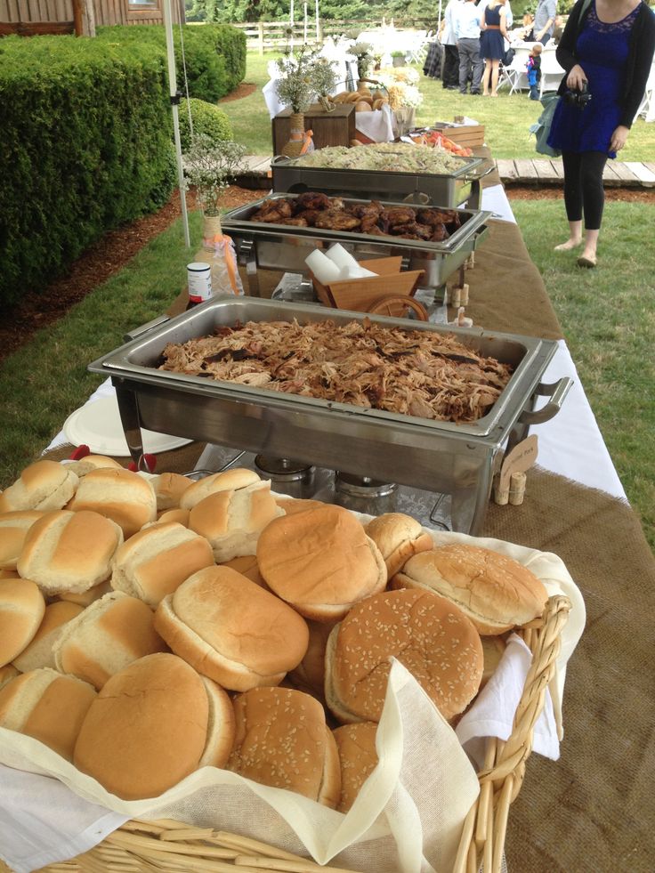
<question>width of the bread roll at pixel <408, 642>?</question>
<answer>The real width of the bread roll at pixel <408, 642> is roughly 0.4 ft.</answer>
<question>The stainless steel chafing dish at pixel <331, 420> — how long is it?</question>
<answer>From one end to the other, the stainless steel chafing dish at pixel <331, 420> is roughly 1.7 ft.</answer>
<question>How much distance separates the camera from the white plate?</question>
<answer>From the viewpoint of this photo, the white plate is 4.4 ft away.</answer>
